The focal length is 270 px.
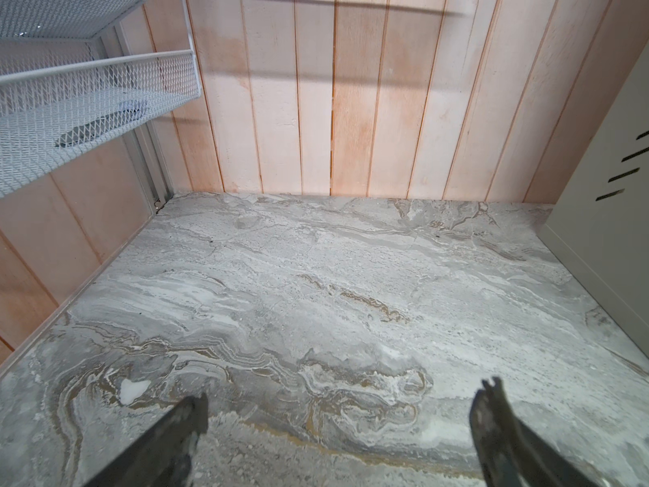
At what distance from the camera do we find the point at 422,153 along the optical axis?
444 mm

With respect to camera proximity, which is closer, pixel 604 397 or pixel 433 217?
pixel 604 397

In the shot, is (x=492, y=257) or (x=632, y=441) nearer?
(x=632, y=441)

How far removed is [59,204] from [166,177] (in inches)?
6.42

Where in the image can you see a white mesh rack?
(59, 106)

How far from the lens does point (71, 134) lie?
22.8 cm

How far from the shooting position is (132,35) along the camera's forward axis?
0.374 m

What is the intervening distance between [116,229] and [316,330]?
33.6 cm

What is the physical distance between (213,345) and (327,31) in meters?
0.380

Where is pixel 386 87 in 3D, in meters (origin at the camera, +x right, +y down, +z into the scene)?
(0.091, -0.210, 0.398)

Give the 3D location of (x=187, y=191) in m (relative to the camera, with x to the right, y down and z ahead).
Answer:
(-0.238, -0.084, 0.490)

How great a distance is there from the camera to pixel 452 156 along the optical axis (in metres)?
0.445

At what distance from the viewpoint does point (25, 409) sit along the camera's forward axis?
0.642 ft

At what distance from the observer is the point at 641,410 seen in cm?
19.2

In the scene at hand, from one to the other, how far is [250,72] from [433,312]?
38.1cm

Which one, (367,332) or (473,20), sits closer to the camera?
(367,332)

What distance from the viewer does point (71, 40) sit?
0.972 ft

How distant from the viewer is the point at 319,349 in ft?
0.762
